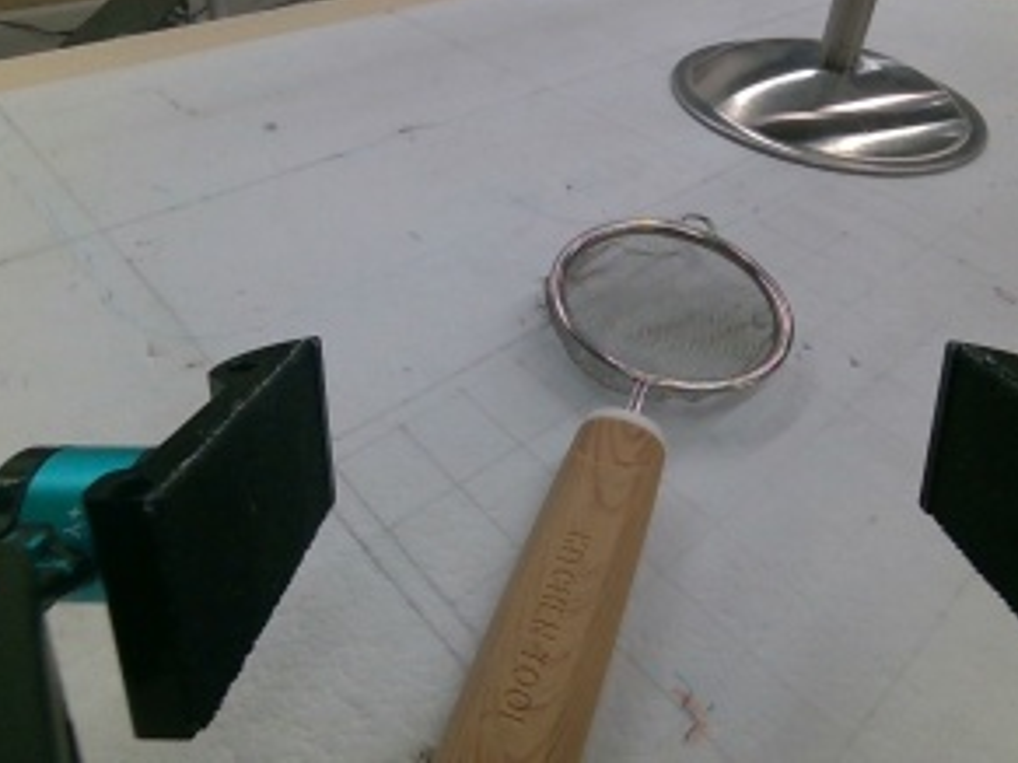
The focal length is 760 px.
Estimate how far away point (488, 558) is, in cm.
16.7
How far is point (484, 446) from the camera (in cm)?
19.2
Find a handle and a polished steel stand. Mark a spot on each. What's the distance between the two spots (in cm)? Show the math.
Handle: pixel (529, 694), depth ≈ 13.1 cm
Polished steel stand: pixel (823, 103), depth ≈ 34.9 cm
Gap in the image plane ≈ 21.5 cm
Depth gap = 34.9 − 13.1 = 21.8 cm
Straight-line distance = √(gap in the image plane² + depth gap²) = √(21.5² + 21.8²) = 30.6 cm
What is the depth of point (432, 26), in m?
0.415
